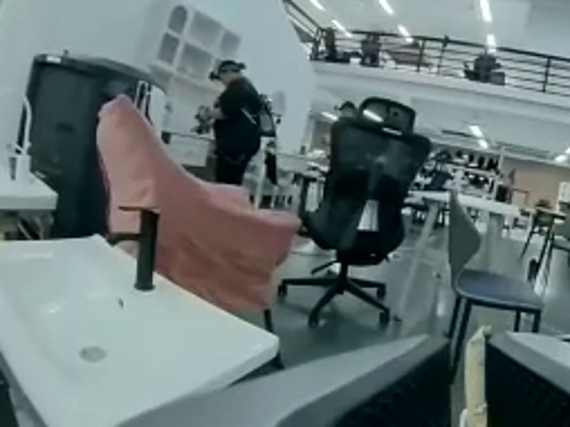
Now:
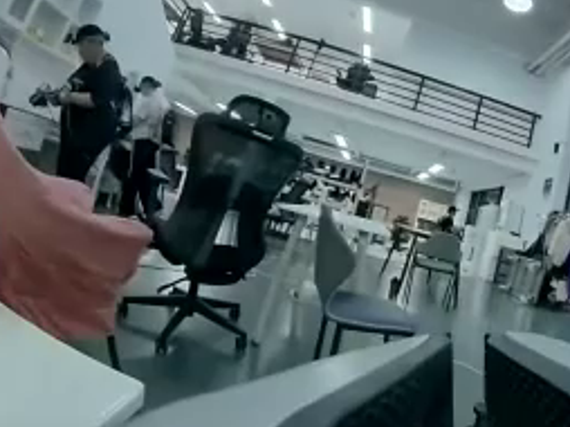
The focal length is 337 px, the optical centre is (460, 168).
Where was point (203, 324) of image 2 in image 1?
[352, 301]
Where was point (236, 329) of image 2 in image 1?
[381, 305]
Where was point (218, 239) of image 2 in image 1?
[361, 225]
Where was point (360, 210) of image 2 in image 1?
[499, 195]
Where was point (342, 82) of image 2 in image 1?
[470, 74]
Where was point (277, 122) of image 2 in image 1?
[403, 117]
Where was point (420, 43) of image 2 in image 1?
[542, 24]
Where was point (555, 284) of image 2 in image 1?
out of view
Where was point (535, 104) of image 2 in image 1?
out of view
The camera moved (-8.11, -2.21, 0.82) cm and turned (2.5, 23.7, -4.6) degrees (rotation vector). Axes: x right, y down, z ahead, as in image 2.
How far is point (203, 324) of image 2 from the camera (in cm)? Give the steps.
In image 1: (352, 301)
Lens distortion: too large to triangulate
Depth by eye ~ 142.3 cm
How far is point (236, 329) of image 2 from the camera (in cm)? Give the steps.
In image 1: (381, 305)
Lens distortion: too large to triangulate
Depth by eye ~ 134.0 cm
